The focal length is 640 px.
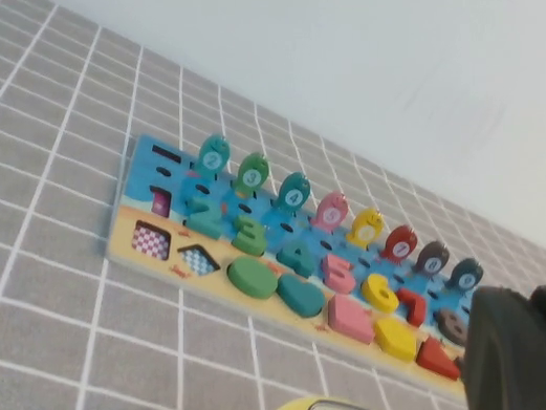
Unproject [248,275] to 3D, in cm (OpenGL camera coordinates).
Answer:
(-1.6, -4.7, -42.5)

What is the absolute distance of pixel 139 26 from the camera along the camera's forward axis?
0.750 metres

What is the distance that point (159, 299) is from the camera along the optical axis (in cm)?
37.5

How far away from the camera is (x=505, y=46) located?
2.665ft

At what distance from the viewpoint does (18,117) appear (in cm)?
46.9

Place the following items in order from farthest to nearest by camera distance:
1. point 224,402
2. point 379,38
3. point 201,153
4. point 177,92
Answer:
point 379,38 > point 177,92 > point 201,153 > point 224,402

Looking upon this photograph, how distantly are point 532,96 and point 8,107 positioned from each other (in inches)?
26.15

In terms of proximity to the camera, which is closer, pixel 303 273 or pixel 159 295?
pixel 159 295

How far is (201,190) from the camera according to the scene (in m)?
0.516

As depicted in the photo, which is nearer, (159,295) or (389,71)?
(159,295)

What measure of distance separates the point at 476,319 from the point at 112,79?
565 millimetres

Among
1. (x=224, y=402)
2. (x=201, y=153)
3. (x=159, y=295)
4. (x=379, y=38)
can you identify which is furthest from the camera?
(x=379, y=38)

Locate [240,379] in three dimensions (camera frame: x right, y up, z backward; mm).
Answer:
(-18, -96, -354)

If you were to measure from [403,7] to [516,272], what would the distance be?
13.90 inches

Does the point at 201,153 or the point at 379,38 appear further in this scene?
the point at 379,38

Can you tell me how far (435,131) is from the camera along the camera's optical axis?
0.862 m

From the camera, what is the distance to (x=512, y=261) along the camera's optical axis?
81.9 centimetres

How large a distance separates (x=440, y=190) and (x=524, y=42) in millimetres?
223

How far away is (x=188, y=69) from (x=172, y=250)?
1.366ft

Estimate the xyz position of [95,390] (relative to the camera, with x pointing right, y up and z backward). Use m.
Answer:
(-0.081, -0.085, -0.297)

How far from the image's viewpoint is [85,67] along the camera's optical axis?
61.6 cm

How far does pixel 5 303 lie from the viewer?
31.3 centimetres

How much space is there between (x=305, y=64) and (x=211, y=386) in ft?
1.761
